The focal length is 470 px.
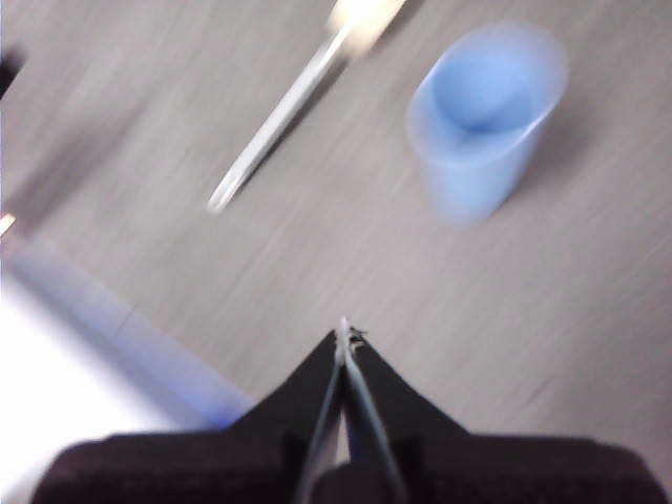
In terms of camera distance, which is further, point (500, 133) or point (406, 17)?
point (406, 17)

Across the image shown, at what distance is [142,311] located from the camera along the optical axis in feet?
1.39

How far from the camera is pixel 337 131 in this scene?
1.484 ft

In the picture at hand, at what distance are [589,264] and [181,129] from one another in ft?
1.33

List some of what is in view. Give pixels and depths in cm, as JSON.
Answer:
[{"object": "brush", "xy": [285, 105], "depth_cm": 46.2}, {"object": "cup", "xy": [482, 120], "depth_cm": 35.0}]

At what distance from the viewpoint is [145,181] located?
1.586 ft

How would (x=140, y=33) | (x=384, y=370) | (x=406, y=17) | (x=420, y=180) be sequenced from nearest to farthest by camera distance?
(x=384, y=370)
(x=420, y=180)
(x=406, y=17)
(x=140, y=33)

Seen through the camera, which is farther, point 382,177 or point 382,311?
point 382,177

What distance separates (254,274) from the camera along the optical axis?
413 mm

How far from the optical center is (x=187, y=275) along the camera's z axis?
0.43 m

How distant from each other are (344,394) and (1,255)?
0.51 m

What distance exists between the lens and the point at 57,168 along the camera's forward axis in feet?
1.71

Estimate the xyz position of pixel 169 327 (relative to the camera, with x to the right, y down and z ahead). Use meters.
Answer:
(-0.152, 0.066, 0.412)

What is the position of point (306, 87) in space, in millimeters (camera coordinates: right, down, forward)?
(-37, -159, 462)

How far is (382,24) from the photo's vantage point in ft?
1.49

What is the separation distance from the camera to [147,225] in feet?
1.51

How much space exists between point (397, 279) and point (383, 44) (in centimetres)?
25.1

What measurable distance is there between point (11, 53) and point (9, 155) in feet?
0.60
